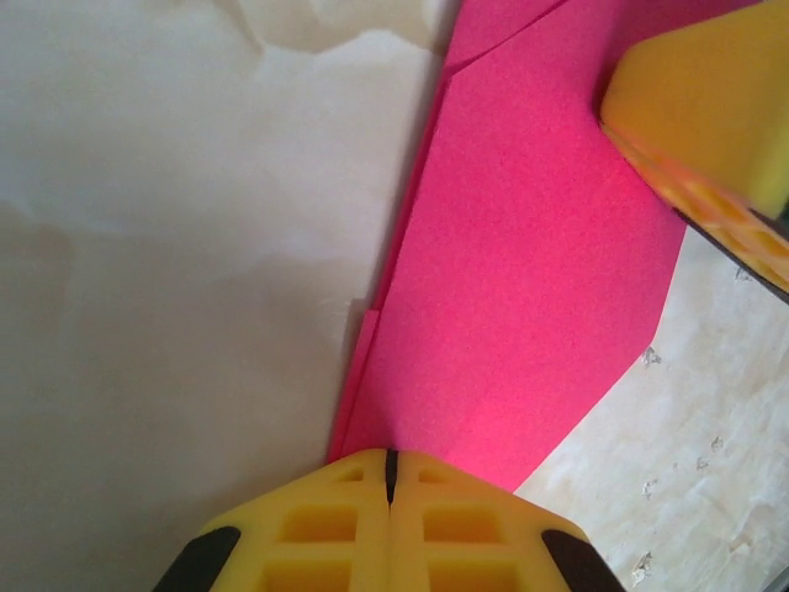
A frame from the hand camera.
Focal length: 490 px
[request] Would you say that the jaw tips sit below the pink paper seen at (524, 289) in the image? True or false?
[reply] true
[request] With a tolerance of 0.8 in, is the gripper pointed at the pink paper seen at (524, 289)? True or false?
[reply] false
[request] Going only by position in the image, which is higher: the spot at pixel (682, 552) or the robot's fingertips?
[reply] the robot's fingertips
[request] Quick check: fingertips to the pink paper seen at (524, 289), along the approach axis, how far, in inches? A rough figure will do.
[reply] about 1 in
